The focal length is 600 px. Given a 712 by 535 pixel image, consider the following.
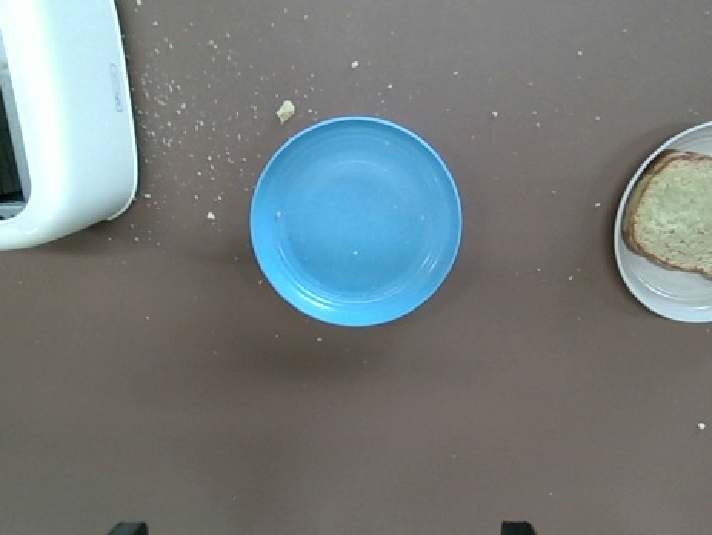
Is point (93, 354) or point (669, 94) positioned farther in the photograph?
point (93, 354)

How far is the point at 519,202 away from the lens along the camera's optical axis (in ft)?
1.911

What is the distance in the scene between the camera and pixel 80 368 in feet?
2.016

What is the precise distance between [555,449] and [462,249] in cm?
25.8

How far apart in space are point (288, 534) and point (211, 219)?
0.372m

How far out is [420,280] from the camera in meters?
0.584

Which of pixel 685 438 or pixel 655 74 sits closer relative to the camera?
pixel 655 74

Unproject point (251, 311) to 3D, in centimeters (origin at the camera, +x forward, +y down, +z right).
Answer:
(60.3, 4.5, -10.5)

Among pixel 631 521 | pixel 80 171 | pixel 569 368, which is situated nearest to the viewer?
pixel 80 171

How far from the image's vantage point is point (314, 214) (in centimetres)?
57.6

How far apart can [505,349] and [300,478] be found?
26.7 cm

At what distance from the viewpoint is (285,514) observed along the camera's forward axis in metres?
0.663

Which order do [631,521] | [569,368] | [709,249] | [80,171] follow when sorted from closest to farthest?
[80,171] → [709,249] → [569,368] → [631,521]

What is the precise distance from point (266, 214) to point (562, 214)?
287 millimetres

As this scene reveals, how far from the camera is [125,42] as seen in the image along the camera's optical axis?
540mm

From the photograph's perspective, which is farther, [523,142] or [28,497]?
[28,497]

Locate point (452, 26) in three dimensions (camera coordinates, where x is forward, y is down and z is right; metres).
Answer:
(0.543, -0.213, 0.087)

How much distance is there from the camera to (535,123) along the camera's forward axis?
1.853 feet

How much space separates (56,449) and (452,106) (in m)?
0.547

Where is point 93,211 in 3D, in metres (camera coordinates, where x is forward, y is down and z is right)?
(0.474, -0.044, -0.207)

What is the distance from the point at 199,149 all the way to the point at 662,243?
45.0cm

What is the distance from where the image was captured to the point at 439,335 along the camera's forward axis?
2.016ft

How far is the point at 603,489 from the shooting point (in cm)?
66.5
